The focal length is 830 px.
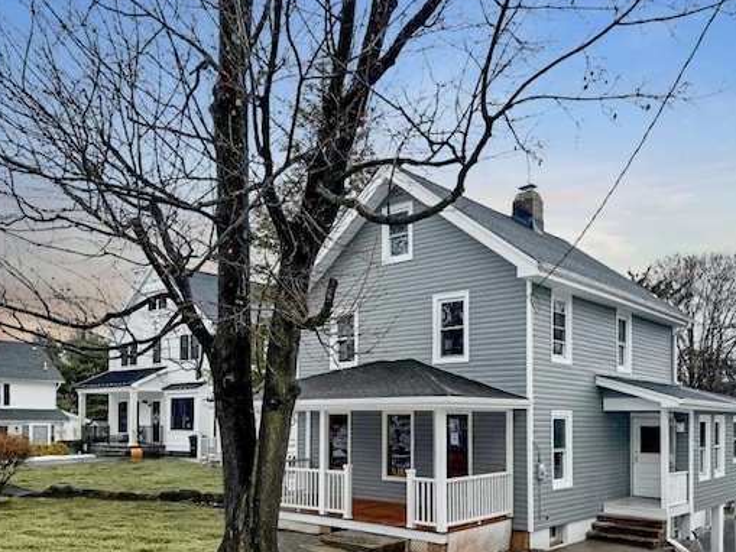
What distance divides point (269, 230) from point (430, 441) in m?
7.74

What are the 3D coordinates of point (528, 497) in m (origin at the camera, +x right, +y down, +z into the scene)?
(2.96, 4.10, 15.34)

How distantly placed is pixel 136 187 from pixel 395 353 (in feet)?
30.6

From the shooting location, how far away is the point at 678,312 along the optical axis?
22076mm

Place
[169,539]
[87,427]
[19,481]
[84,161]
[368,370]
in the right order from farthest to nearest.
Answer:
1. [87,427]
2. [19,481]
3. [368,370]
4. [169,539]
5. [84,161]

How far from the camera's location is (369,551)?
14.0 metres

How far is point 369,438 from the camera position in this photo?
1751cm

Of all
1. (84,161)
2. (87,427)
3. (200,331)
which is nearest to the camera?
(84,161)

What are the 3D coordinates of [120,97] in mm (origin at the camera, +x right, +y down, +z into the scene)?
(-2726, -1968, 9072)

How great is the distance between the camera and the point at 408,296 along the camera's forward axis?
17.5 meters

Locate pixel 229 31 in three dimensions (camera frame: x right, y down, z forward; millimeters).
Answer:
(-1537, -2713, 9134)

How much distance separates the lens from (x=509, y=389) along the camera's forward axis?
15.7 metres

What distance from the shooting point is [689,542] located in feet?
63.0

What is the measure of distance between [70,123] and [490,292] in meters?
9.28

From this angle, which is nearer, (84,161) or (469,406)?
(84,161)

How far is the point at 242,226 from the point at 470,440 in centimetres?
798

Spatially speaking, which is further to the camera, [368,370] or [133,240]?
[368,370]

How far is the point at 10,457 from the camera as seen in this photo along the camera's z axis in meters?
17.6

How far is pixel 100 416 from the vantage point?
51.2 metres

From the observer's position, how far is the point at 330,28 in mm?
8507

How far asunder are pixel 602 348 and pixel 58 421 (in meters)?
32.6

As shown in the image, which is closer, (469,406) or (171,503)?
(469,406)

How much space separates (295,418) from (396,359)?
10.5 feet
